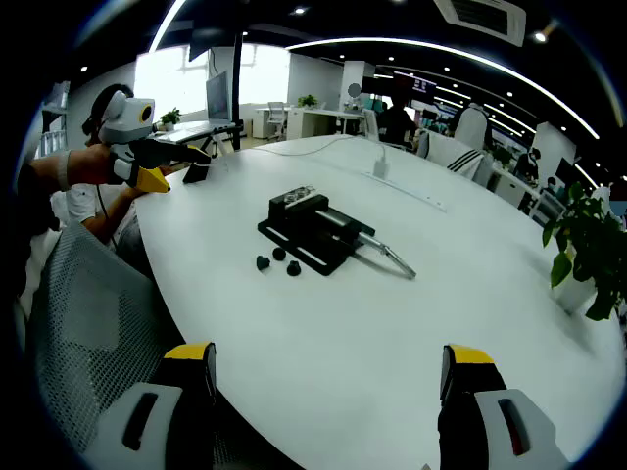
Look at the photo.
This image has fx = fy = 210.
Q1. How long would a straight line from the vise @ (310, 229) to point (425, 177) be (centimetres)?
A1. approx 59.0cm

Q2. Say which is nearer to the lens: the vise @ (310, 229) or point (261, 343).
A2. Point (261, 343) is nearer.

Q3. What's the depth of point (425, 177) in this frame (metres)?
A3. Depth: 0.671m.

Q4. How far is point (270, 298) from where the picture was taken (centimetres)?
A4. It's about 23.2cm away.

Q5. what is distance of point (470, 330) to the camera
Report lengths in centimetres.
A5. Around 21.0cm.

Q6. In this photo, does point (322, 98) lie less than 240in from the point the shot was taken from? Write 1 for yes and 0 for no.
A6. 1

